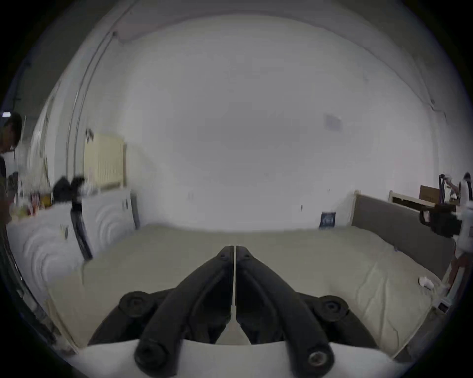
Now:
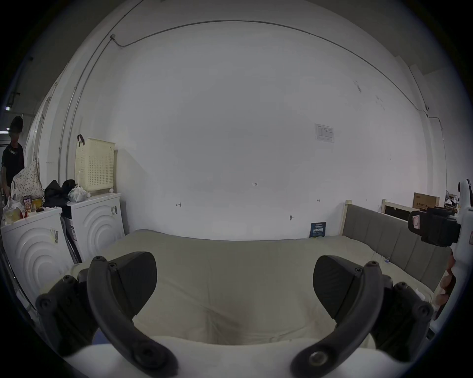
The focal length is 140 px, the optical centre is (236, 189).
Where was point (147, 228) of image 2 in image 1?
[158, 221]
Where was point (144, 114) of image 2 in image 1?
[153, 110]
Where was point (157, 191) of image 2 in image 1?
[168, 184]
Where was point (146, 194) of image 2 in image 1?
[157, 187]
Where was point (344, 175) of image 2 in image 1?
[352, 165]
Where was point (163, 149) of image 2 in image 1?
[173, 142]
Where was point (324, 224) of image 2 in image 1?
[333, 214]
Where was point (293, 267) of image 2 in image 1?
[305, 255]
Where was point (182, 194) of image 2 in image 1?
[193, 186]
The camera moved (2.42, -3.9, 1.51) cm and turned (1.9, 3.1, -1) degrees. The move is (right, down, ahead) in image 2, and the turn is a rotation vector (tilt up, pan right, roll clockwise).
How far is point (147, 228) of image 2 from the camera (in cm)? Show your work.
In image 1: (158, 221)
Lens distortion: too large to triangulate
Depth ≈ 116.2 cm
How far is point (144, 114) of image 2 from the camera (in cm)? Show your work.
In image 1: (153, 110)
Lens distortion: too large to triangulate
Depth ≈ 106.1 cm
